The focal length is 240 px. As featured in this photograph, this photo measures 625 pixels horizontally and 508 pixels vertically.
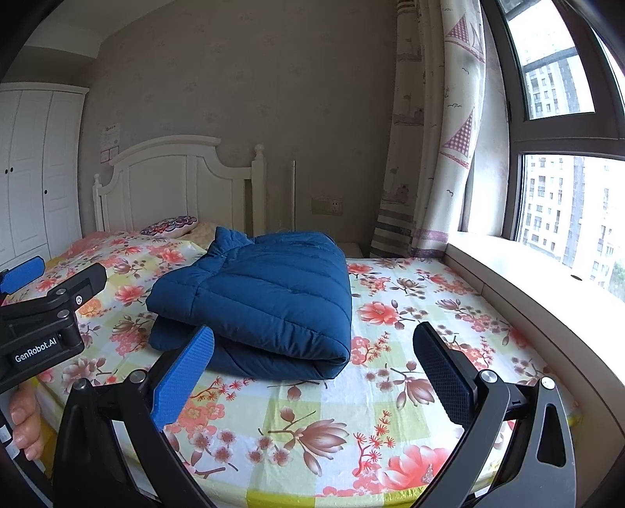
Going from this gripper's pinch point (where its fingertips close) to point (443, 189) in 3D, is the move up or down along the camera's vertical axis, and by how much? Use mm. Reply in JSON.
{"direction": "up", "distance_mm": 225}

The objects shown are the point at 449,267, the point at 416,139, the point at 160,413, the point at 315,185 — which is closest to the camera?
the point at 160,413

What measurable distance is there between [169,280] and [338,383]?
0.835 feet

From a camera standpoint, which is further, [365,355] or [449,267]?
[449,267]

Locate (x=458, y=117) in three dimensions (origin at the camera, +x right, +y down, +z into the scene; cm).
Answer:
(38.6, -38.4, 48.4)

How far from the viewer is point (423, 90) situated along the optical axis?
0.803 meters

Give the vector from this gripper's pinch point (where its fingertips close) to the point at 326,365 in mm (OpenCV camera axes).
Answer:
(12, 84, 127)

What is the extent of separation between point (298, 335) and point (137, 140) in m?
1.796

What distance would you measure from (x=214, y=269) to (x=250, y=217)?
106.1 centimetres

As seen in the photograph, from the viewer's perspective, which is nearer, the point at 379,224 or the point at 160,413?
the point at 160,413

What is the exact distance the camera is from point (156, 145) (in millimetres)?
1188

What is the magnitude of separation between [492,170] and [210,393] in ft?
3.667

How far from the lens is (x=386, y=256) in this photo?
106.0 centimetres

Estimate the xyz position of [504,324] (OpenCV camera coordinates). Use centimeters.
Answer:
(36.9, 12.8, 35.1)

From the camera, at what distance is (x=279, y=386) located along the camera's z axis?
0.263m

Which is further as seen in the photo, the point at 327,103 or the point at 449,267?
the point at 327,103

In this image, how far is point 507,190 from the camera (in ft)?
2.484

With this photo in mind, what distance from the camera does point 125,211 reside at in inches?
52.27

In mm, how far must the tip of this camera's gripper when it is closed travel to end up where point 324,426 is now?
162

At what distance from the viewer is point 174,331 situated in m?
0.274

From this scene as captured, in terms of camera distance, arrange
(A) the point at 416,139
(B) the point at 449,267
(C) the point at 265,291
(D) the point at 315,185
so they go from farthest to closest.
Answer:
(D) the point at 315,185 > (A) the point at 416,139 > (B) the point at 449,267 > (C) the point at 265,291

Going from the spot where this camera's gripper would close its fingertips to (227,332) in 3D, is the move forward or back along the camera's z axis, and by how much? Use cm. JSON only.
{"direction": "forward", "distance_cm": 12.1}

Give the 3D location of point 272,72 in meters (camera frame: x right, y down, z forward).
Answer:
(-0.251, -1.096, 1.093)

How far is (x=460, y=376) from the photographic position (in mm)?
68

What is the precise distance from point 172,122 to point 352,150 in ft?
3.810

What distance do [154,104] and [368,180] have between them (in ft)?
5.084

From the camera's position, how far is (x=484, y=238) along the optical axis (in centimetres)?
75.7
